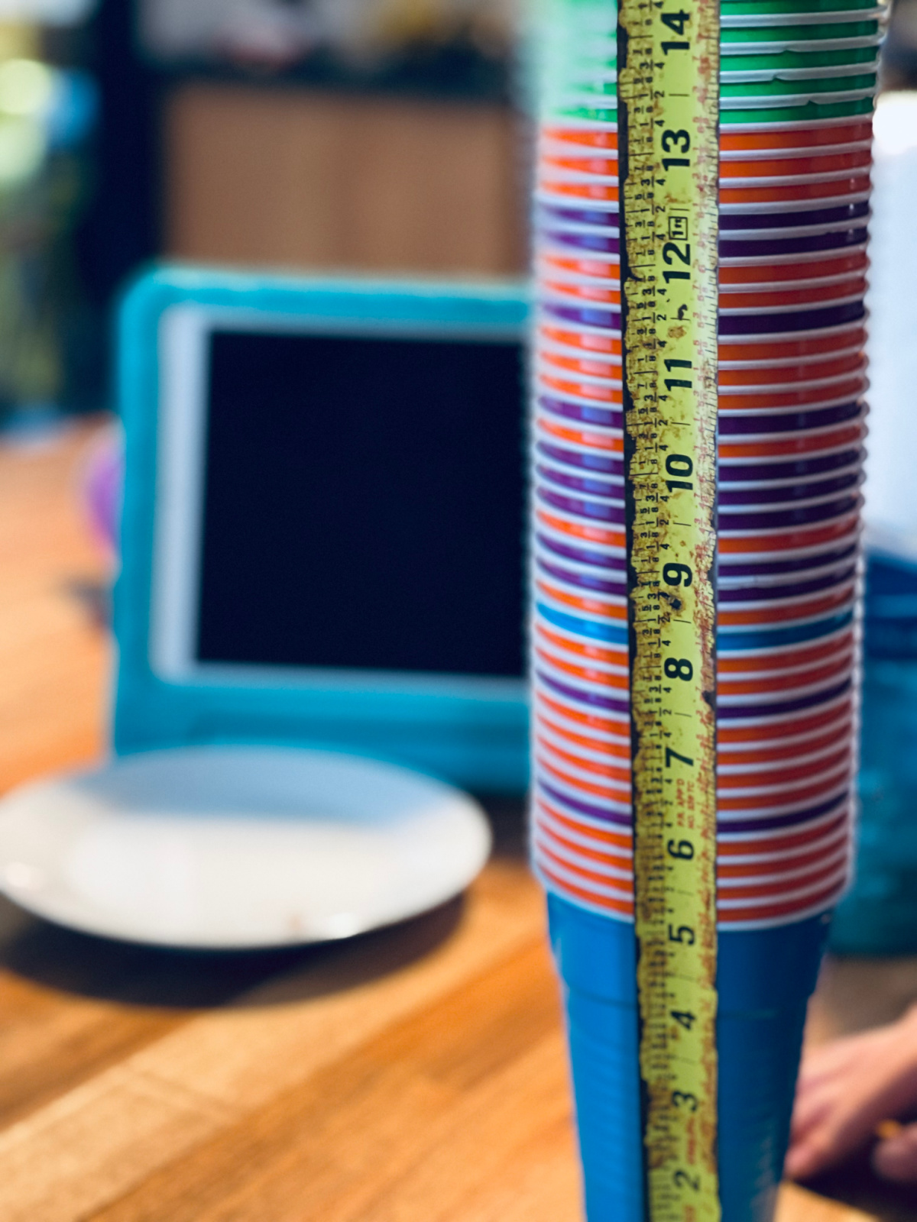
Which is at less depth: the blue tablet case at pixel (297, 703) or the wooden cabinet at pixel (342, 180)?
The blue tablet case
